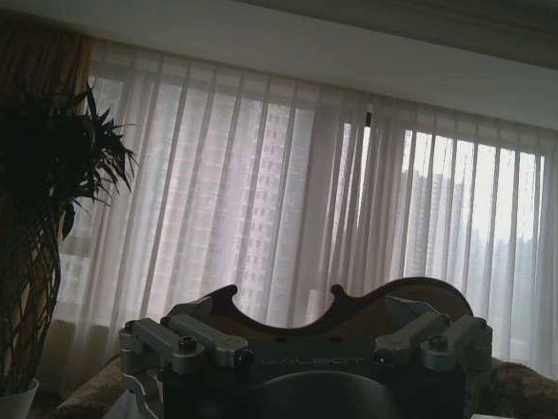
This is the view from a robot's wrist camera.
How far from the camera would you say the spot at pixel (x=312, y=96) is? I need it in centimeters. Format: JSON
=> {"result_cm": 271.6}
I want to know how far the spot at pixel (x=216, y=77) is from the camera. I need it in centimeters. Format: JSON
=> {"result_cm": 264.7}
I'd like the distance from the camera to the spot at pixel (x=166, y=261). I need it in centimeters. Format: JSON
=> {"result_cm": 244.8}
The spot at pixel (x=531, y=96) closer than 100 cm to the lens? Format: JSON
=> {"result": false}
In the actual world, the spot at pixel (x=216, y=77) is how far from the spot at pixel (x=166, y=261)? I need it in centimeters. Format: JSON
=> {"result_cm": 131.5}
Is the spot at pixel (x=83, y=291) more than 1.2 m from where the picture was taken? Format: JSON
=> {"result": true}
